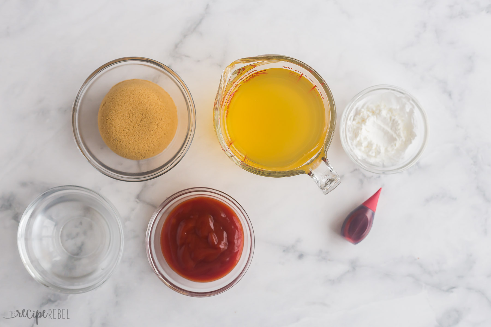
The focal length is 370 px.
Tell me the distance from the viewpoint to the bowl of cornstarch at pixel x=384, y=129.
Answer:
37.6 cm
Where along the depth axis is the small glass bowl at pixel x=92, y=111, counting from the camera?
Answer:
36.1 cm
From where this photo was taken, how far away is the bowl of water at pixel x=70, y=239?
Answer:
38.0 cm
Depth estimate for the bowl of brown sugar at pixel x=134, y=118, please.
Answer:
34.2 cm
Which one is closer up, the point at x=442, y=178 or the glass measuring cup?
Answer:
the glass measuring cup
